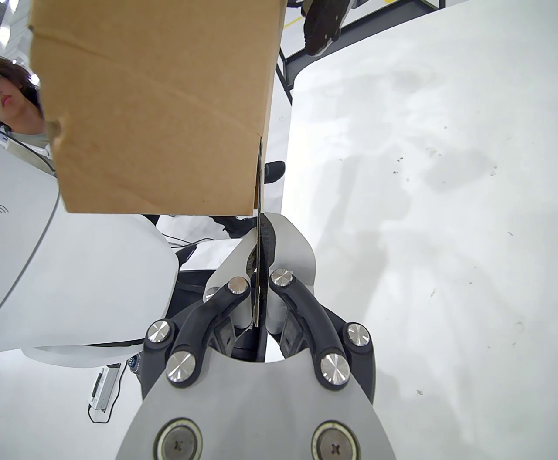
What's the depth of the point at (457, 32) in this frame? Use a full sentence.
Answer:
The distance between the camera and the point at (457, 32) comes out to 29.1 centimeters.
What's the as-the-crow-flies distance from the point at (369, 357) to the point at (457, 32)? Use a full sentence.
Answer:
The segment joining the point at (369, 357) and the point at (457, 32) has a length of 51.9 centimeters.
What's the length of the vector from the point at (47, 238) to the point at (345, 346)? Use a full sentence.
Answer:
In the real scene, the point at (47, 238) and the point at (345, 346) are separated by 28.7 centimeters, point to point.
